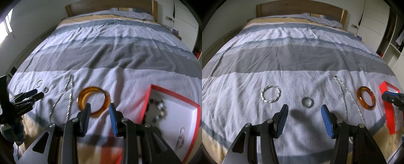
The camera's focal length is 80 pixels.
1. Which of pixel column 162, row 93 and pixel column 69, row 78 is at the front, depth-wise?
Pixel column 162, row 93.
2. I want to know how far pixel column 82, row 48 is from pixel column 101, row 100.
Approx. 26.2 centimetres.
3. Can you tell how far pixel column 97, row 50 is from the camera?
Approx. 29.1 centimetres.
